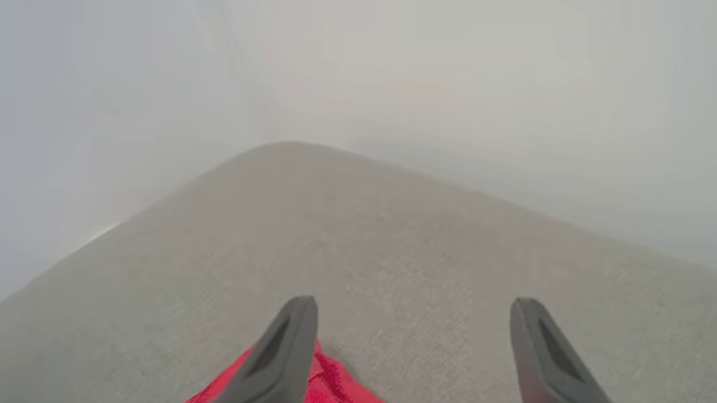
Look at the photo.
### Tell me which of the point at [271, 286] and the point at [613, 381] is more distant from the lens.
The more distant is the point at [271, 286].

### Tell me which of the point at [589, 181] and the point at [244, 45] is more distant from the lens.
The more distant is the point at [244, 45].

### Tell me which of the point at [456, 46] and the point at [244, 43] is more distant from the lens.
The more distant is the point at [244, 43].

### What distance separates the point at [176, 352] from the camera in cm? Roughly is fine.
About 40 cm from the camera.

